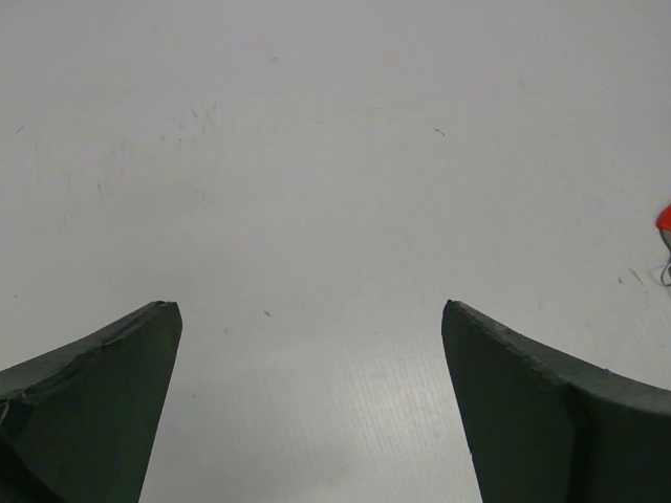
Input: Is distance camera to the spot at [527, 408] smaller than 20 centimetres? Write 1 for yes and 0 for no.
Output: 1
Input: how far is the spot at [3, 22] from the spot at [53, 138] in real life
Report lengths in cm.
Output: They're about 16 centimetres apart.
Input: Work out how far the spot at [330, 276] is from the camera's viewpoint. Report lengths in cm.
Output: About 39 centimetres.
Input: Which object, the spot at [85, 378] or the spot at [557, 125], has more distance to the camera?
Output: The spot at [557, 125] lies farther out.
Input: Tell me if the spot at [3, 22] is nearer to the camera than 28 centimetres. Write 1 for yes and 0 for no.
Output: 0
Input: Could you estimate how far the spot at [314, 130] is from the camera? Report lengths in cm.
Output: It's roughly 43 centimetres from the lens.
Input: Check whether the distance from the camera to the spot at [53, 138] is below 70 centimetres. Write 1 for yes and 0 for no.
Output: 1
